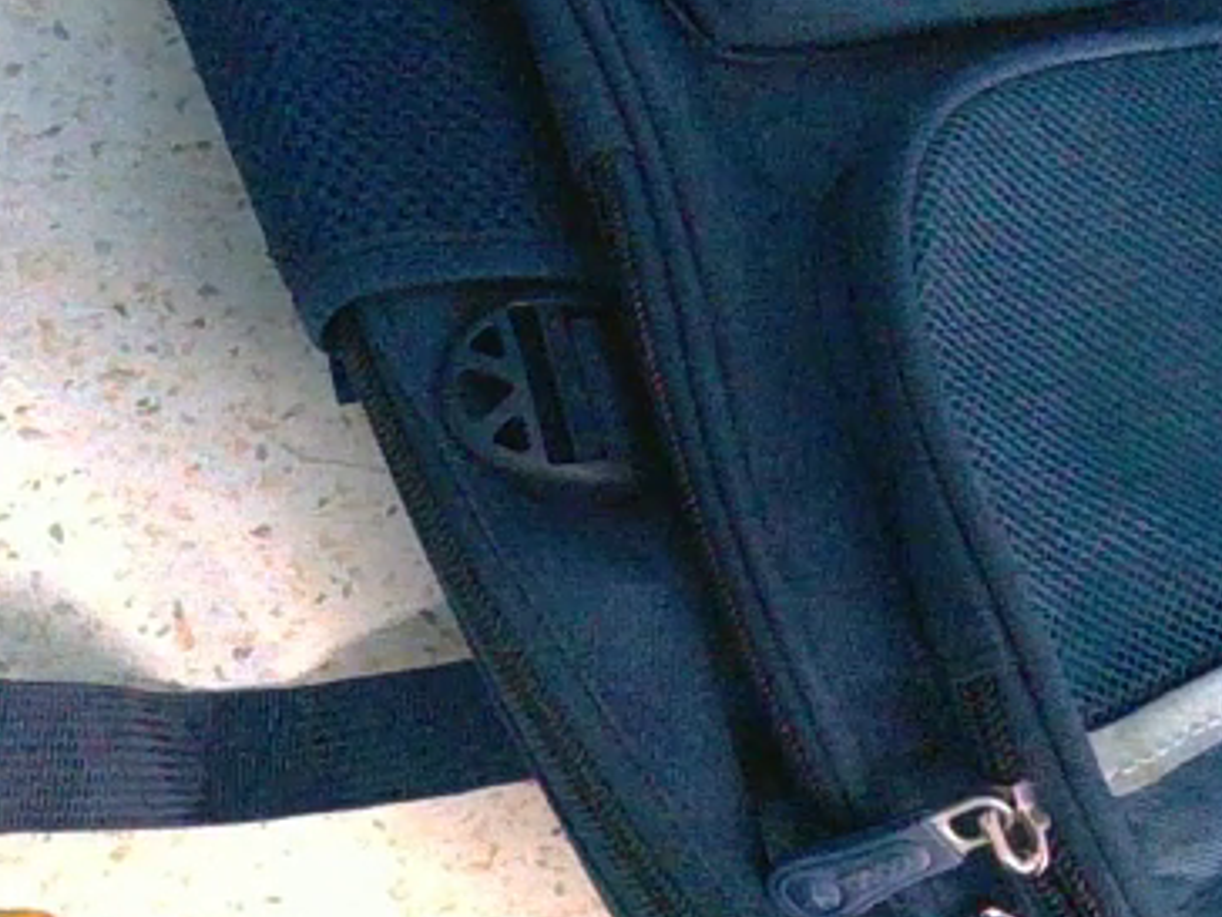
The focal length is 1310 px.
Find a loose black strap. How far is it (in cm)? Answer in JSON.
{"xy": [139, 737], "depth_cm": 22.6}
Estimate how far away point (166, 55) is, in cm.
26.5
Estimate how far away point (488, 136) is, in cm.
20.6
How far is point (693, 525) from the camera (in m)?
0.197
